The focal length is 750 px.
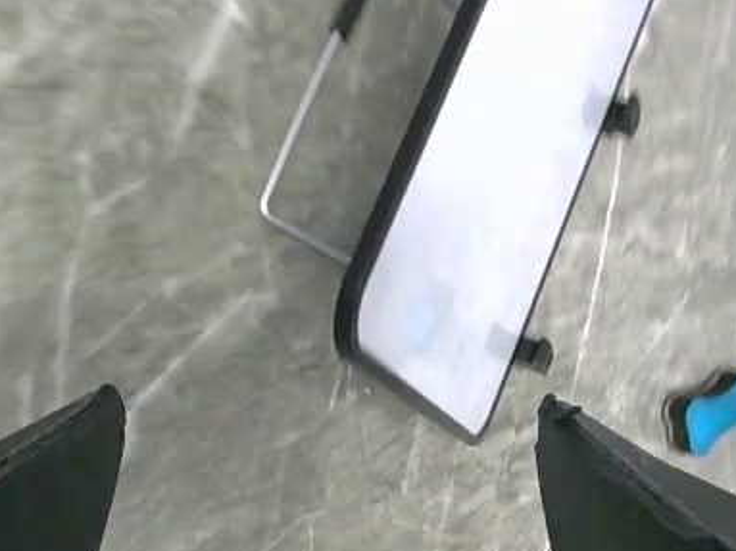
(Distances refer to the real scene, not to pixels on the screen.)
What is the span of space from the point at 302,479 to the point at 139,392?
3.55 inches

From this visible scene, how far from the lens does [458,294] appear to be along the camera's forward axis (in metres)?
0.281

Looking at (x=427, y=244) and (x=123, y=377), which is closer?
(x=427, y=244)

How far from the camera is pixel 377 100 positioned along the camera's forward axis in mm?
379

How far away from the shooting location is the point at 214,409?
1.103 ft

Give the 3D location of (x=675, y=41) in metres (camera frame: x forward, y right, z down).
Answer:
(0.487, 0.195, -0.148)

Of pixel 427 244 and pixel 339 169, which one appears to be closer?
pixel 427 244

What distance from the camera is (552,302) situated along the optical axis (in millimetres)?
435

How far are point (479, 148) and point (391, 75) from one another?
144mm

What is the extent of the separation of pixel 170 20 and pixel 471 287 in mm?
174

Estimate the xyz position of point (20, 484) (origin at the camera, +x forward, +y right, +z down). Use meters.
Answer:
(0.103, -0.049, 0.029)

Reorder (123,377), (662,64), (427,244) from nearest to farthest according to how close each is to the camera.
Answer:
(427,244)
(123,377)
(662,64)

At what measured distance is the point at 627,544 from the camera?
9.7 centimetres

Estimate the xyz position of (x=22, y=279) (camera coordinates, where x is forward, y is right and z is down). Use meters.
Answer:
(0.298, -0.138, 0.002)

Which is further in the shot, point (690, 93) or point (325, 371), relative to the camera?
point (690, 93)

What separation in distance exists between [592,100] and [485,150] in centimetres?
15.2

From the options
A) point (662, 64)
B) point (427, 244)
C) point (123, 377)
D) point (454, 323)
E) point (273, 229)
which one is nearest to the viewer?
point (427, 244)

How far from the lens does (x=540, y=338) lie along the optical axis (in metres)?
0.431

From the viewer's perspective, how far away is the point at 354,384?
0.372 meters

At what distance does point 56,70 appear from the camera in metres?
0.306

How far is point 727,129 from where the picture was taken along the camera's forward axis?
513 mm

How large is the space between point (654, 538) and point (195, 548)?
283mm

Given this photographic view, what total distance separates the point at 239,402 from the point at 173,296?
57mm
